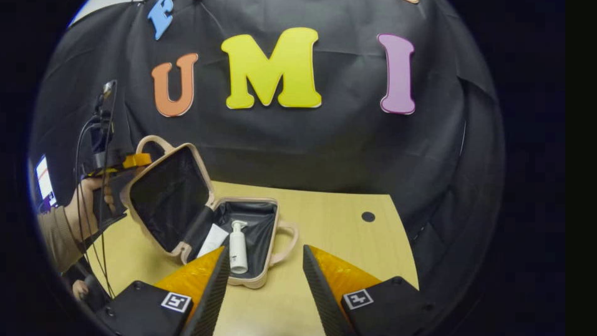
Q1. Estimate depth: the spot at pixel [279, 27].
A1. About 55.2cm.

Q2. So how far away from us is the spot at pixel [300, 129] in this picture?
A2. About 72.3cm.

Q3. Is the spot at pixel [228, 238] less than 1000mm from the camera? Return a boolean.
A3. True

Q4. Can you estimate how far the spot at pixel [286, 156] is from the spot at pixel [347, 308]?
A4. About 73.0cm.

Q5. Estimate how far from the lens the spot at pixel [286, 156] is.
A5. About 78.3cm.

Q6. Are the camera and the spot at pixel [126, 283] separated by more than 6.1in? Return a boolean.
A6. True

